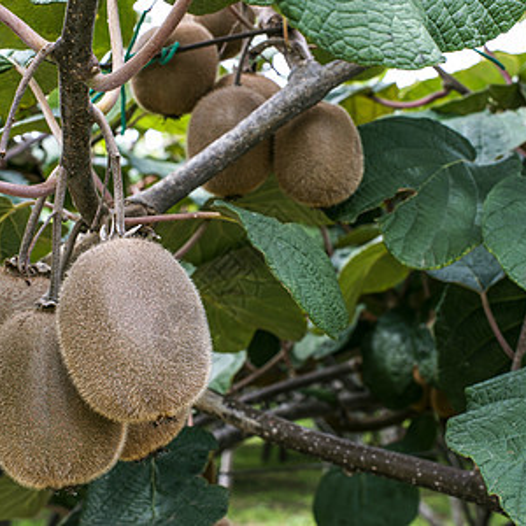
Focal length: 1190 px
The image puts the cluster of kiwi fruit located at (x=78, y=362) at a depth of 17 inches.
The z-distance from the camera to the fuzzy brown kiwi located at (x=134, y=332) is 17 inches.
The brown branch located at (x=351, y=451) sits 23 inches from the camera.
